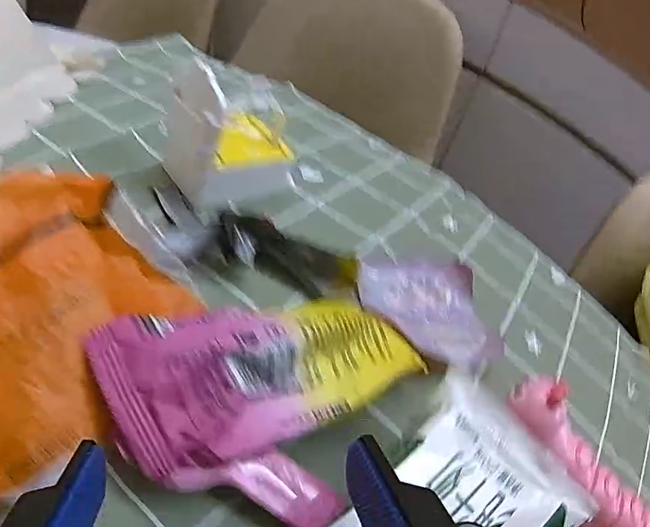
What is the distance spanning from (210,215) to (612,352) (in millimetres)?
304

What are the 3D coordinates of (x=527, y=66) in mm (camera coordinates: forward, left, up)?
(814, -429, 409)

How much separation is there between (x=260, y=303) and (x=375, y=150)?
214 mm

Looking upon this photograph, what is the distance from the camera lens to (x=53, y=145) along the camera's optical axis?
26.3 centimetres

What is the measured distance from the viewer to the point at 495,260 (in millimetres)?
317

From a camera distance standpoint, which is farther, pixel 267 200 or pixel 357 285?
pixel 267 200

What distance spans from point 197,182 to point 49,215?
0.310 ft

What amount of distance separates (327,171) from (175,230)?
13.2 cm

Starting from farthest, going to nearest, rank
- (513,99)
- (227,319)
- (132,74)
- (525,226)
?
(525,226)
(513,99)
(132,74)
(227,319)

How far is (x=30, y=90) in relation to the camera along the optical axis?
0.293 m

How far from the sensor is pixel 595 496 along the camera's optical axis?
0.172m

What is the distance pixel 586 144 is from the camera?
0.820m

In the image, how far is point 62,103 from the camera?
12.07 inches

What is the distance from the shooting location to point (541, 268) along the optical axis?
0.337 meters

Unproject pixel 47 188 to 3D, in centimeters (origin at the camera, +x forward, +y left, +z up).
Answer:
(16.4, 11.3, 3.6)

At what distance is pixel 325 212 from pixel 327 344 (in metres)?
0.129

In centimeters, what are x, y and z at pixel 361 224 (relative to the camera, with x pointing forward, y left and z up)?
(29.0, -2.4, 2.5)

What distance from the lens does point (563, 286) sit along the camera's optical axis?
0.332 metres

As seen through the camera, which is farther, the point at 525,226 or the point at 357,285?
the point at 525,226

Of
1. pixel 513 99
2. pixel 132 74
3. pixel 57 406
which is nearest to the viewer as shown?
pixel 57 406

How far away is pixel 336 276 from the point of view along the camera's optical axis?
21.7 cm

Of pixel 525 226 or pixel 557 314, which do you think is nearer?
pixel 557 314

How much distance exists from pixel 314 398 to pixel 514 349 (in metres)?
0.151
